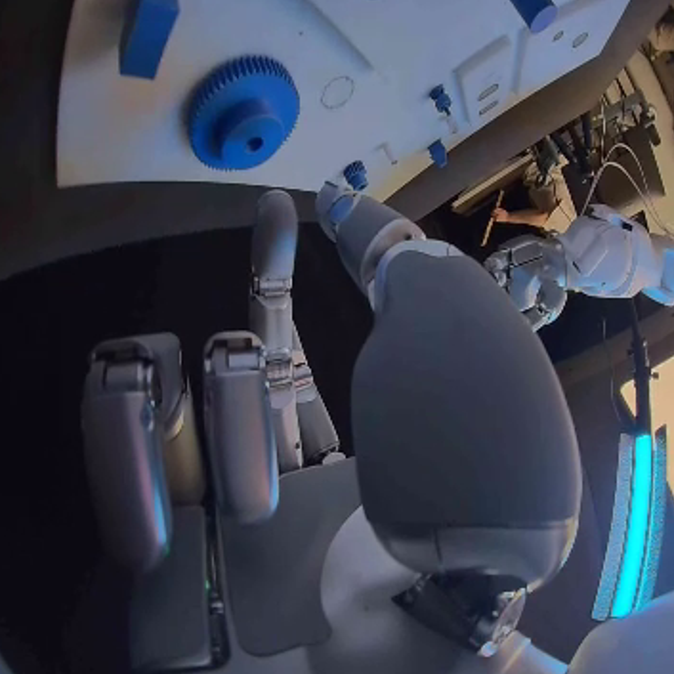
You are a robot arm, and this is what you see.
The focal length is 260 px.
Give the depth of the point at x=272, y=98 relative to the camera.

approximately 10.6 centimeters

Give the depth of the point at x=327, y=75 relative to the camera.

approximately 12.3 centimeters

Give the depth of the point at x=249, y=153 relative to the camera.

approximately 12.0 centimeters

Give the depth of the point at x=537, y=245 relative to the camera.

approximately 29.2 centimeters

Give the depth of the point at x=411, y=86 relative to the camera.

approximately 15.9 centimeters

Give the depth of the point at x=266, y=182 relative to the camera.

approximately 20.0 centimeters

